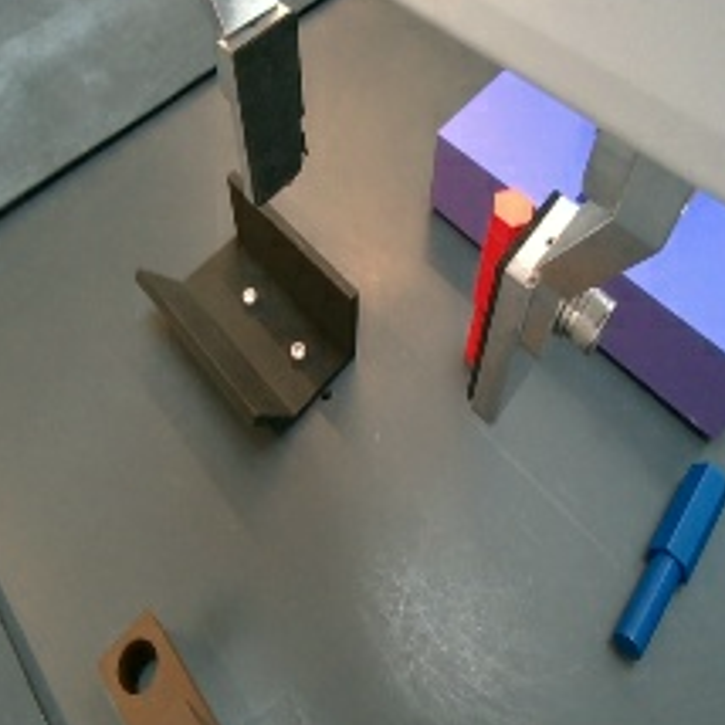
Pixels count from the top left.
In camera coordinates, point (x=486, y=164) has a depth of 37 centimetres.
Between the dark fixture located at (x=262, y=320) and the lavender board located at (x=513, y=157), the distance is 19 centimetres.
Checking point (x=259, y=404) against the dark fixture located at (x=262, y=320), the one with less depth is point (x=259, y=404).
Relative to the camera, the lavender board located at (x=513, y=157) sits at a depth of 37 centimetres.
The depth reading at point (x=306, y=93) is 49 centimetres.
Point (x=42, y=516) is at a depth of 30 centimetres.
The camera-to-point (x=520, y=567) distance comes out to 30 centimetres.
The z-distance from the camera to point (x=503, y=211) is 28 centimetres.
